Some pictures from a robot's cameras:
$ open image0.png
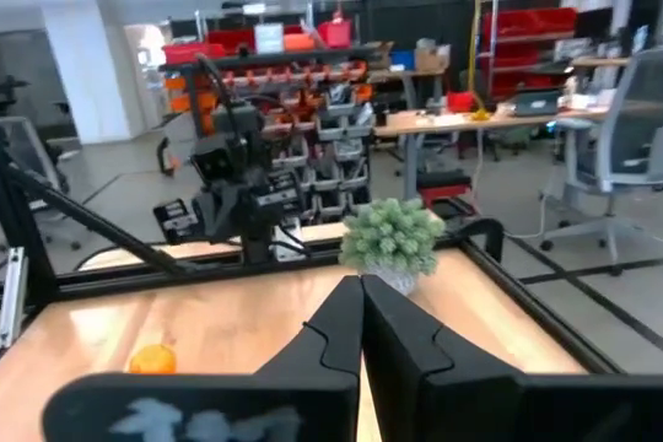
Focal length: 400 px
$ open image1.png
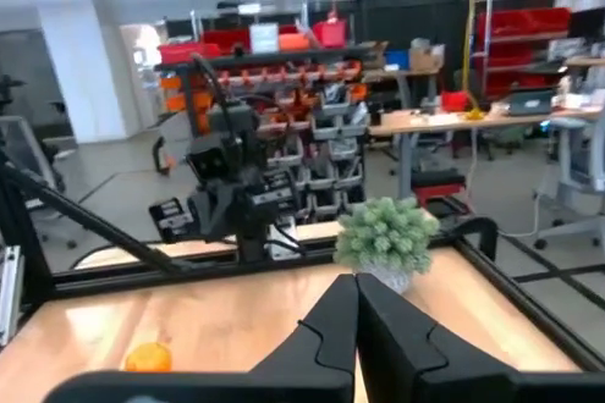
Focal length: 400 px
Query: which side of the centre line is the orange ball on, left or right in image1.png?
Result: left
